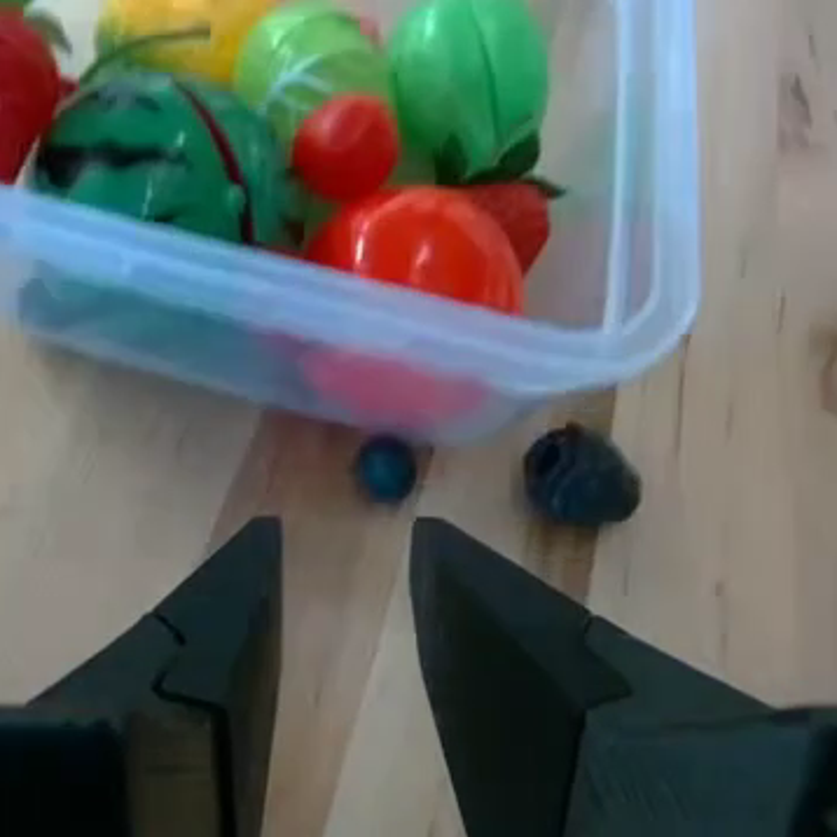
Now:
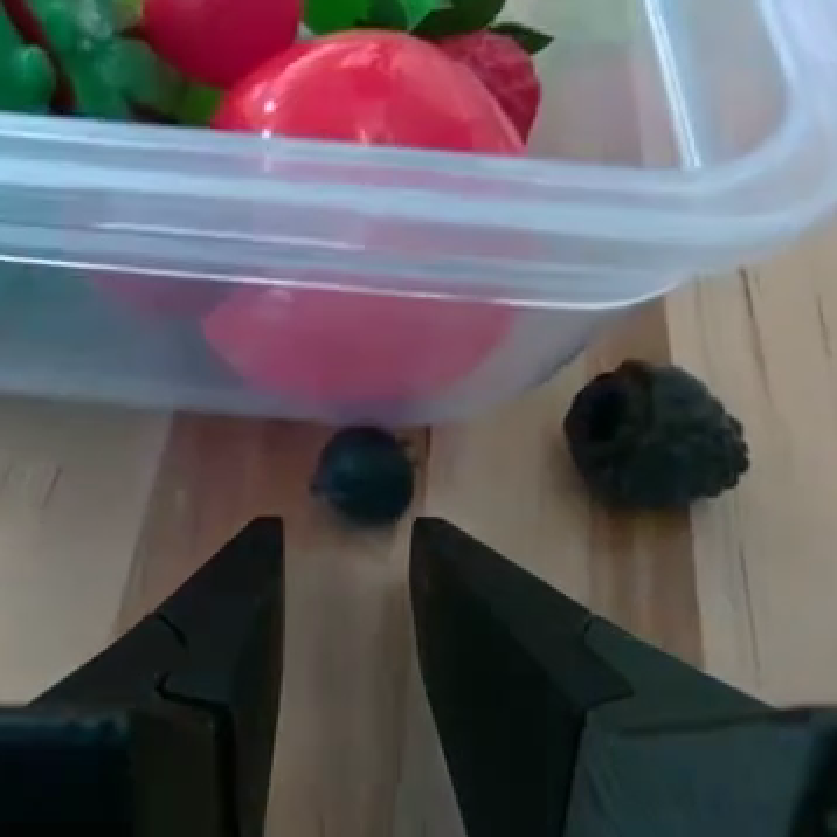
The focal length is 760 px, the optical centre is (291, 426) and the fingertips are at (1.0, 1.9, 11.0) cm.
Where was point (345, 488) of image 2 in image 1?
[370, 478]
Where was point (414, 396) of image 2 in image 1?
[423, 424]
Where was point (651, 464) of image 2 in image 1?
[571, 495]
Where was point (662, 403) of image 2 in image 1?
[583, 458]
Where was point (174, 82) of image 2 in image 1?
[305, 198]
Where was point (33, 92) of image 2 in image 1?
[225, 209]
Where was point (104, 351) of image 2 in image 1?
[234, 364]
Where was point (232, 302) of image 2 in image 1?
[316, 352]
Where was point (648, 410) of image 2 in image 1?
[572, 461]
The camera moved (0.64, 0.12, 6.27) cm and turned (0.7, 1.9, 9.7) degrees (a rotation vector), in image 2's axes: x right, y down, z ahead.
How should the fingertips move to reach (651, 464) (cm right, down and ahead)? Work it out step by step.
Match in image 1: (571, 495)
Lens distortion: small
With the camera's turn undone = (571, 495) rotated by (-0.7, -1.9, -9.7) degrees = (551, 458)
Parallax in x = 551 − 651 = -100 px
Pixels from centre = 551 − 291 = 260 px
Depth = (focal length × move right − pixels from centre × move ahead) ÷ parallax = (760 × 0.64 − 260 × 6.27) ÷ (-100) = (486.4 − 1630.2) ÷ (-100) = -1143.8 ÷ (-100) = 11.4 cm
Right of the camera = (x − centre x) × depth ÷ focal length = (651 − 291) × 11.4 ÷ 760 = 5.4 cm
Down from the camera = (y − centre y) × depth ÷ focal length = (464 − 426) × 11.4 ÷ 760 = 0.6 cm
From the fingertips = (right, down, depth) − fingertips = (5.4, 0.6, 11.4) − (1.0, 1.9, 11.0) = (4.4, -1.3, 0.4) cm
Is that point where the fingertips would close? maybe
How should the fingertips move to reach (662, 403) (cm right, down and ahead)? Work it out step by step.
Match in image 1: (583, 458)
Lens distortion: small
With the camera's turn undone = (583, 458) rotated by (-0.7, -1.9, -9.7) degrees = (557, 420)
Parallax in x = 557 − 662 = -105 px
Pixels from centre = 557 − 291 = 266 px
Depth = (focal length × move right − pixels from centre × move ahead) ÷ parallax = (760 × 0.64 − 266 × 6.27) ÷ (-105) = (486.4 − 1667.82) ÷ (-105) = -1181.42 ÷ (-105) = 11.3 cm
Right of the camera = (x − centre x) × depth ÷ focal length = (662 − 291) × 11.3 ÷ 760 = 5.5 cm
Down from the camera = (y − centre y) × depth ÷ focal length = (403 − 426) × 11.3 ÷ 760 = -0.3 cm
From the fingertips = (right, down, depth) − fingertips = (5.5, -0.3, 11.3) − (1.0, 1.9, 11.0) = (4.5, -2.2, 0.3) cm
Is that point where the fingertips would close? no
